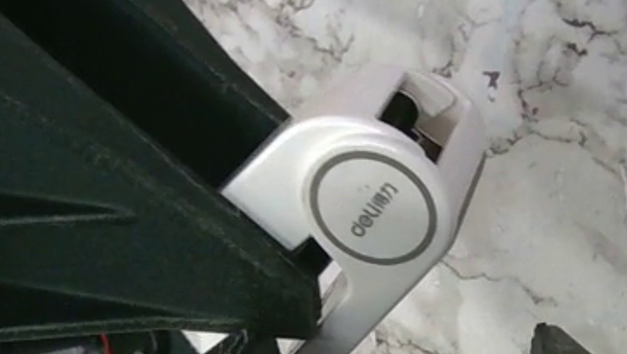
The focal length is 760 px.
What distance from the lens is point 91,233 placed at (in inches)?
5.34

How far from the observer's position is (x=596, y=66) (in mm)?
192

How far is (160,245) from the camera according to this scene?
13.2cm

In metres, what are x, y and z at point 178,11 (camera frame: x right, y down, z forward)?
(-0.025, -0.031, 0.152)

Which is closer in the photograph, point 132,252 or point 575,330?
point 132,252

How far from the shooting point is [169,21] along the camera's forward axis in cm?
14.9

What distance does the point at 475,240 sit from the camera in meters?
0.235

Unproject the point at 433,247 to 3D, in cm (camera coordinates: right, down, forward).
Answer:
(1.9, 1.1, 11.8)

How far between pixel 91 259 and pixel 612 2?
137 mm

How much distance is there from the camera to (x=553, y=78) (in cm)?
20.4

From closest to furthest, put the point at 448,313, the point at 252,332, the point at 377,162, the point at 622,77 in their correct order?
1. the point at 377,162
2. the point at 252,332
3. the point at 622,77
4. the point at 448,313

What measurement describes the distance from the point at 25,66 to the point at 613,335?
154mm

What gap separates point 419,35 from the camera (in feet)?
0.814

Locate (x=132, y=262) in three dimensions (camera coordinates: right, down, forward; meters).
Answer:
(-0.031, 0.015, 0.137)

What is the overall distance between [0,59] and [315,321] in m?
0.064

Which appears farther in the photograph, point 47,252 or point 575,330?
point 575,330

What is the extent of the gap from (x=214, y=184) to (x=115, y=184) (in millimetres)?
32

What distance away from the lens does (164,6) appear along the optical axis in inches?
5.94

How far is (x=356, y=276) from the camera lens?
12.7 centimetres

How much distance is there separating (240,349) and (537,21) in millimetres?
131

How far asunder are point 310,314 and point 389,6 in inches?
6.06

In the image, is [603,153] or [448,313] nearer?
[603,153]

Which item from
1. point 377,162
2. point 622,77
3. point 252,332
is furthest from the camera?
point 622,77
